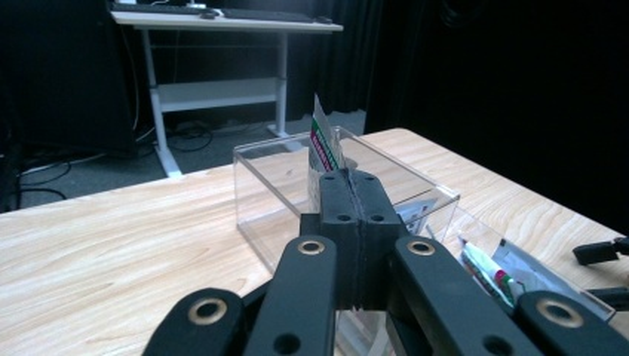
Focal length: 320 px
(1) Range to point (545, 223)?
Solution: 47.6 cm
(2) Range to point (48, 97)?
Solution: 136.8 cm
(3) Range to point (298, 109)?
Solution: 233.0 cm
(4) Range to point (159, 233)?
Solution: 38.4 cm
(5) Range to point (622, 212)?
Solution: 90.3 cm
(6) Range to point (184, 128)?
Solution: 196.5 cm
